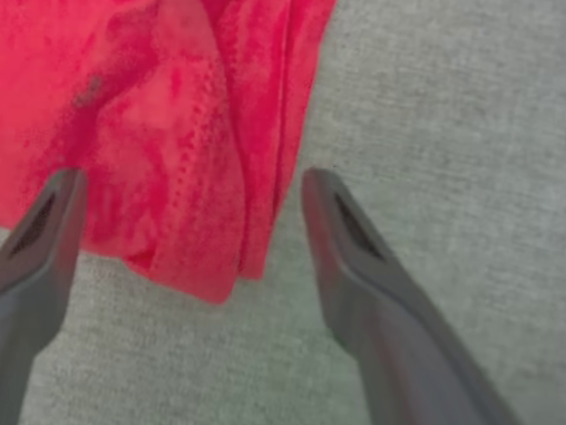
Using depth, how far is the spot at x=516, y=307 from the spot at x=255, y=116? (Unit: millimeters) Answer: Best guess: 77 millimeters.
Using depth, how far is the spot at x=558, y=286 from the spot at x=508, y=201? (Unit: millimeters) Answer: Best guess: 24 millimeters.
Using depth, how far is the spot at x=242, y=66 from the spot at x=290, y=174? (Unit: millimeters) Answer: Best guess: 28 millimeters.
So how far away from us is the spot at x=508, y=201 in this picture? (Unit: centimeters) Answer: Roughly 14.2 centimeters from the viewpoint.
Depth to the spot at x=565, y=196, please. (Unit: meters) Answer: Roughly 0.144 meters from the viewpoint.
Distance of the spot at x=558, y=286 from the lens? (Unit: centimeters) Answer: Approximately 14.5 centimeters.
